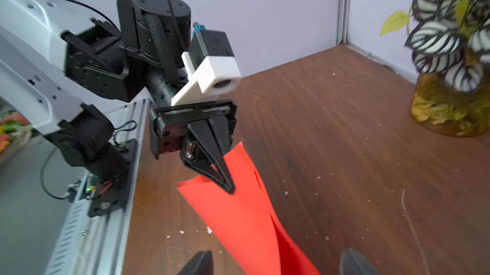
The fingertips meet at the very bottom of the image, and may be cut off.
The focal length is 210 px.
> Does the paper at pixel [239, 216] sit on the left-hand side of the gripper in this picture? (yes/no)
yes
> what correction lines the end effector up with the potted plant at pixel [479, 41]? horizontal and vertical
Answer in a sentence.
Aligning the claw with the potted plant at pixel [479, 41] in the gripper's own frame takes 244 mm right and 84 mm up.
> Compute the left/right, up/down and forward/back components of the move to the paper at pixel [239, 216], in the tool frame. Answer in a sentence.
The hand-frame displacement from the fingertips to the paper at pixel [239, 216] is 32 mm left, 69 mm down and 99 mm forward.
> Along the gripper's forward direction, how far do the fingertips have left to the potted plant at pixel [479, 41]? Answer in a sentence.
The gripper's remaining advance to be level with the potted plant at pixel [479, 41] is 205 mm.
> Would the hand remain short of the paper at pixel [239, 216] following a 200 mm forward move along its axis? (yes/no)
no
